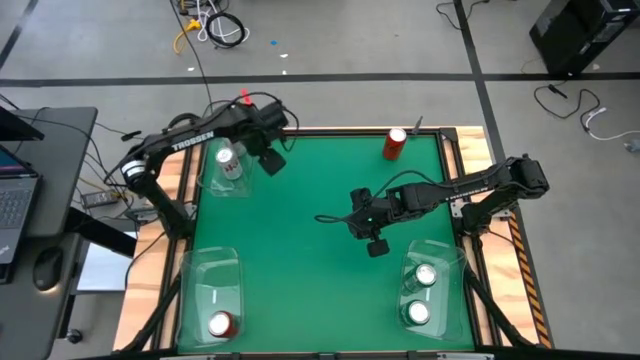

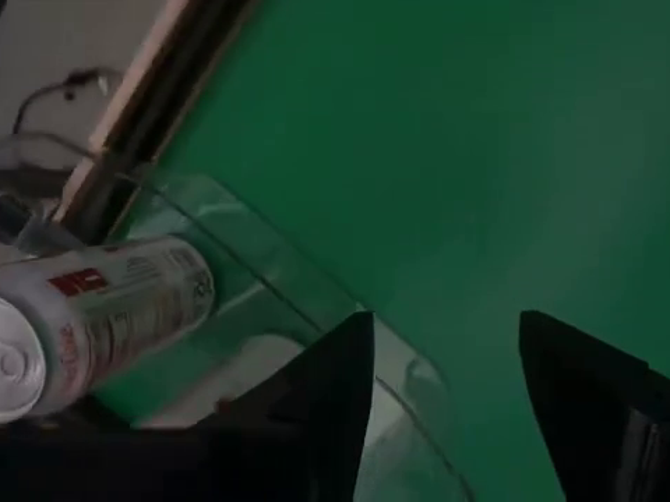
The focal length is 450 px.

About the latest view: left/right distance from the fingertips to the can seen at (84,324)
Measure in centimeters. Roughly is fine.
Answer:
14 centimeters left to line up with the can seen at (84,324).
